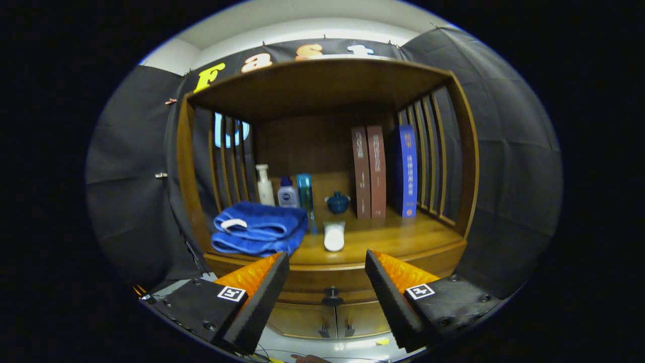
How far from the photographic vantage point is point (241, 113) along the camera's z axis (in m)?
0.382

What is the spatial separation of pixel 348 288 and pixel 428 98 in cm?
54.5

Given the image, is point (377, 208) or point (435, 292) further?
point (377, 208)

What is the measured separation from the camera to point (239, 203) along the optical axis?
13.86 inches

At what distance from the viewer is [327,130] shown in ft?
1.749

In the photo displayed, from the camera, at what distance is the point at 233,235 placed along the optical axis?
0.874 feet

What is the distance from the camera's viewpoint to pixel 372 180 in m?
0.406

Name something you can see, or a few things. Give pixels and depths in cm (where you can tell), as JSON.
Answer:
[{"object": "wooden cabinet", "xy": [465, 166], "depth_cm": 22.3}, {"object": "dark knob", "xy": [332, 293]}, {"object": "tabletop", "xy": [403, 235], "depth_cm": 30.5}, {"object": "blue lidded bowl", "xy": [337, 203], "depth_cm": 45.5}, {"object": "white tube", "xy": [334, 236], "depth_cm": 29.4}, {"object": "folded blue towel", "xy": [259, 227], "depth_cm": 28.7}]

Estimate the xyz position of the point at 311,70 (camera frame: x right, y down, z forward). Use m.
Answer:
(-0.026, -0.234, 0.214)

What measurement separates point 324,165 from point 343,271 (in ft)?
1.329

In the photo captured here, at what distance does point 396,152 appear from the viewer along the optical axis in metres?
0.413

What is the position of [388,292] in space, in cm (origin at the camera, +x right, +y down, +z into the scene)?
(3.7, 7.1, 7.4)

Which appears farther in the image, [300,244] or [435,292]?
[300,244]

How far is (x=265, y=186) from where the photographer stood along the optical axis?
446 millimetres

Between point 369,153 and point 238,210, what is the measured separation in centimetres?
34.9

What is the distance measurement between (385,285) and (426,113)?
447 mm

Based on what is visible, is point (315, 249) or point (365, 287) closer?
point (365, 287)

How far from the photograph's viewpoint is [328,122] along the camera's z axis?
0.528 m
